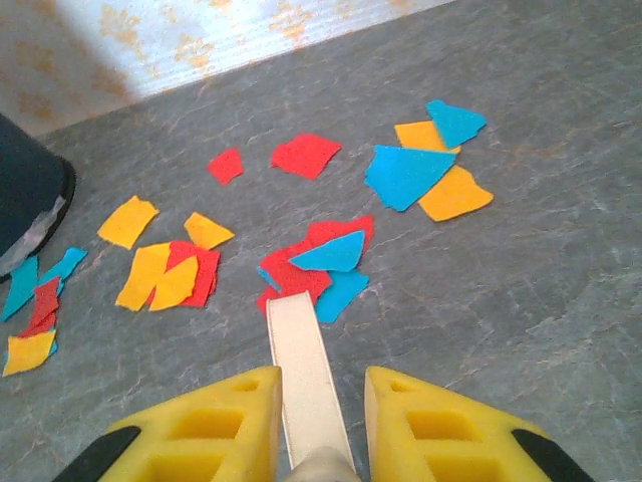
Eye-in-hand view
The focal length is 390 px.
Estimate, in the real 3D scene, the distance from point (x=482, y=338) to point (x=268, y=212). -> Best guess: 0.226 meters.
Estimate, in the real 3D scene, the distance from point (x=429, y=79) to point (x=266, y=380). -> Best guess: 0.415 meters.
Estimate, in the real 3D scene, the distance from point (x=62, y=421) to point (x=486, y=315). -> Best guess: 0.365 meters.
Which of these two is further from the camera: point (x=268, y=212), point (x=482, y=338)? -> Point (x=268, y=212), by depth.
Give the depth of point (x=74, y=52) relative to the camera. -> It's 0.534 meters away.
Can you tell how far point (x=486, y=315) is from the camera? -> Roughly 0.279 meters from the viewpoint.
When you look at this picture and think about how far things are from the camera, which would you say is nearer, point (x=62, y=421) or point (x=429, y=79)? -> Point (x=62, y=421), I think.
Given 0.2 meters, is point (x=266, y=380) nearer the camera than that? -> yep
